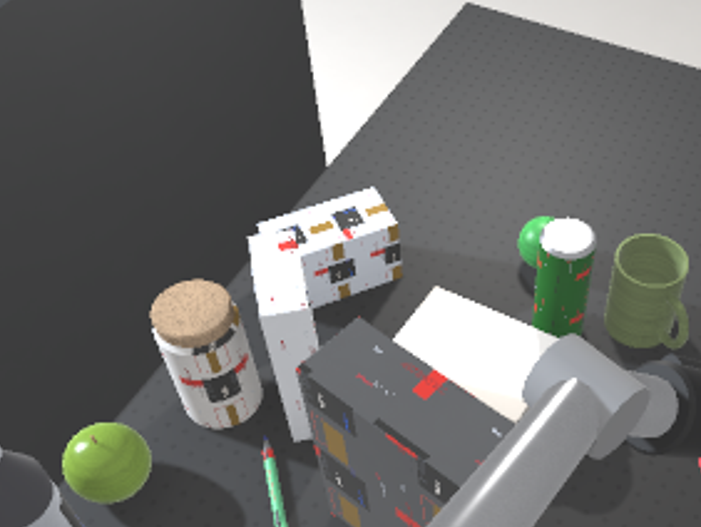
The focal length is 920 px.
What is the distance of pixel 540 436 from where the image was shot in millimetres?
473

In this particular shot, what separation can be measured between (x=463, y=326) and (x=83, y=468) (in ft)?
1.202

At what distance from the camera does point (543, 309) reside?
2.934 ft

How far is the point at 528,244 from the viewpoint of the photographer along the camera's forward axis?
3.177 feet

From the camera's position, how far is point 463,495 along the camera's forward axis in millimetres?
434

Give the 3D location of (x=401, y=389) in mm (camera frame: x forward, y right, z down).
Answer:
(642, 34, 86)

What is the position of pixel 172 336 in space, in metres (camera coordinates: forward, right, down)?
(0.801, -0.144, 0.062)

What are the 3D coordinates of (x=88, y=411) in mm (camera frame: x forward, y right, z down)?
(1374, -363, 211)

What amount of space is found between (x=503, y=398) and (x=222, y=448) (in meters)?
0.264

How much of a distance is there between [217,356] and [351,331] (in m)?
0.179

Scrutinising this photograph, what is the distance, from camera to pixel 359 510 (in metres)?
0.756

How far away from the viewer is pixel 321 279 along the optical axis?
965 mm

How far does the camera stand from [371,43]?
8.041 ft

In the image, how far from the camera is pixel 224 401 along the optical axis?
2.823 ft

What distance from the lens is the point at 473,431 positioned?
611 millimetres
